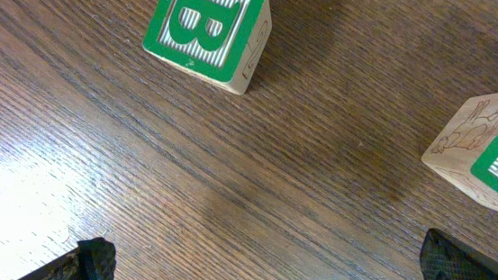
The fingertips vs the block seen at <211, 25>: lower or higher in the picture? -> lower
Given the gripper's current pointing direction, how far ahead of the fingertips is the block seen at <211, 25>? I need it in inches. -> 1.1in
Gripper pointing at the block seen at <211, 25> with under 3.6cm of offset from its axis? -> no
